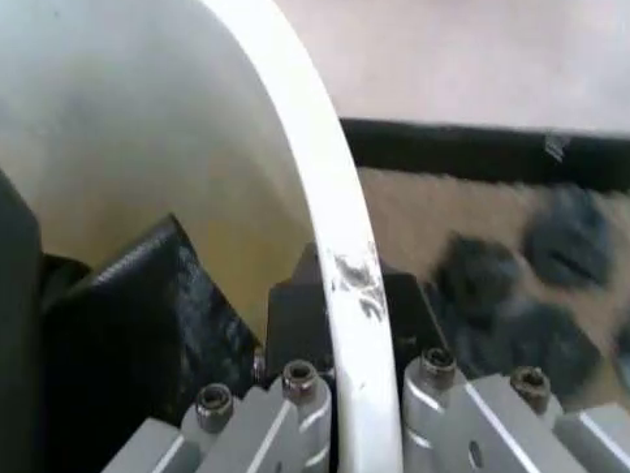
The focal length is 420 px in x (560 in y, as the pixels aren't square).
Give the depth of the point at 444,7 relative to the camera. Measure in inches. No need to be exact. 12 in.
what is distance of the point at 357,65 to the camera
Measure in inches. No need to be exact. 14 in.
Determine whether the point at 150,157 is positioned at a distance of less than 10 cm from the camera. No.
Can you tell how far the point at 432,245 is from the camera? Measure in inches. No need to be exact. 16 in.
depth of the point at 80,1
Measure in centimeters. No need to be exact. 14 cm.
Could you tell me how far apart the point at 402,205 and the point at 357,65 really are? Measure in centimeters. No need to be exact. 12 cm.
